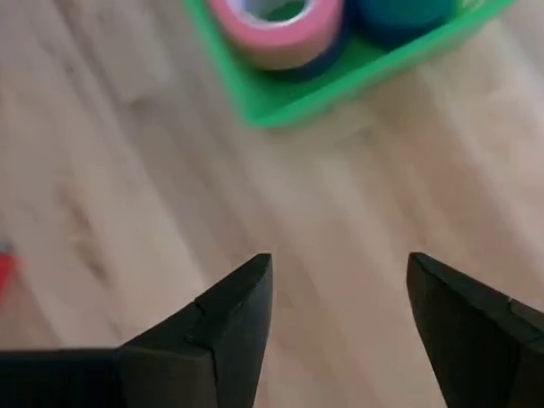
the pink tape roll located at <279, 44> distance from fingertips:
10.8 centimetres
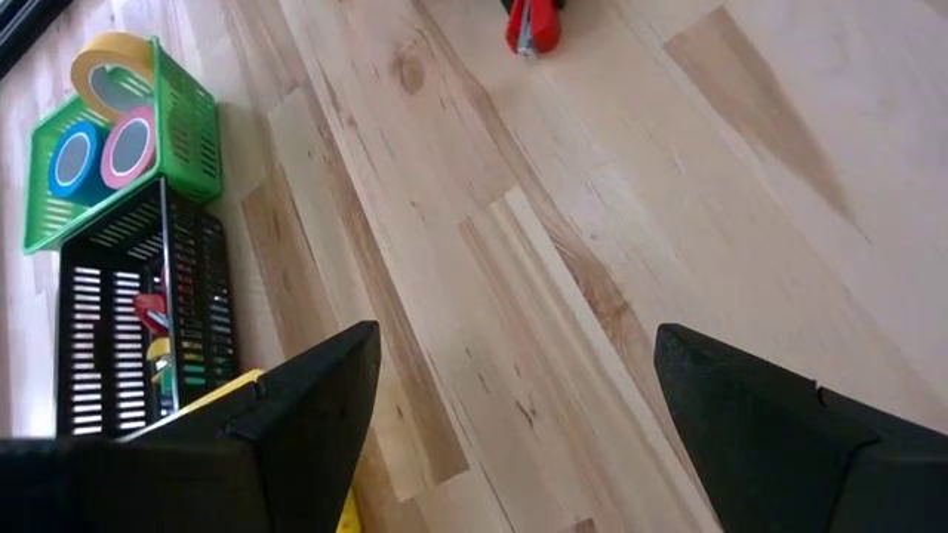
the pink tape roll distance from fingertips:
34.4 centimetres
